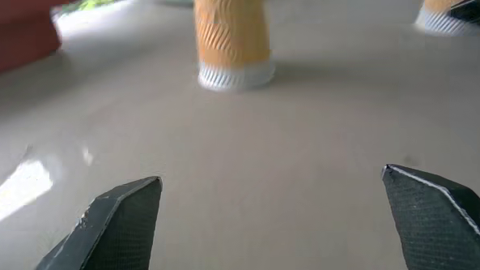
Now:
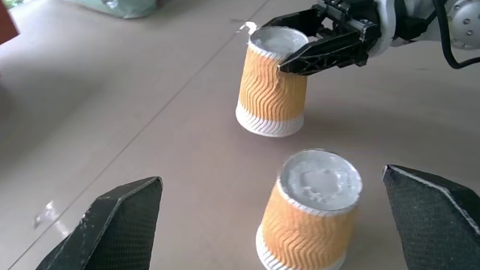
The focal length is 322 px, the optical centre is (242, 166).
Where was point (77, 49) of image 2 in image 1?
[140, 27]
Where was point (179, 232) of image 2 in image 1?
[182, 177]
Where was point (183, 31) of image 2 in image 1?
hidden
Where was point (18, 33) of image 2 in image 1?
[82, 0]
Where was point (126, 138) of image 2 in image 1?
[158, 88]
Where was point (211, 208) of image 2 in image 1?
[233, 156]
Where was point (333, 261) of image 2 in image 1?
hidden
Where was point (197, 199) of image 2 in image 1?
[218, 144]
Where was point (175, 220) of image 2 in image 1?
[182, 164]
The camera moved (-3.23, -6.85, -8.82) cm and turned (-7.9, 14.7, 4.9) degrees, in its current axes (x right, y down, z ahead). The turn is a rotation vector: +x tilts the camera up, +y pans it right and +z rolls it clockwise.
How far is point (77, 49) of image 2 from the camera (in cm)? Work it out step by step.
Match in image 1: (140, 27)
Lens distortion: small
With the camera's turn undone = (140, 27) rotated by (7.9, -14.7, -4.9) degrees = (8, -39)
Disparity in y = -39 − 49 = -88 px
Pixels from centre = -39 − 166 = -205 px
Depth = (focal length × move down − pixels from centre × move ahead) ÷ disparity = (322 × (-6.85) − (-205) × (-8.82)) ÷ (-88) = (-2205.7 − 1808.1) ÷ (-88) = -4013.8 ÷ (-88) = 45.6 cm
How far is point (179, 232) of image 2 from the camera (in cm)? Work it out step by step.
Match in image 1: (182, 177)
Lens distortion: small
With the camera's turn undone = (182, 177) rotated by (7.9, -14.7, -4.9) degrees = (89, 141)
Disparity in y = 141 − 232 = -91 px
Pixels from centre = 141 − 166 = -25 px
Depth = (focal length × move down − pixels from centre × move ahead) ÷ disparity = (322 × (-6.85) − (-25) × (-8.82)) ÷ (-91) = (-2205.7 − 220.5) ÷ (-91) = -2426.2 ÷ (-91) = 26.7 cm
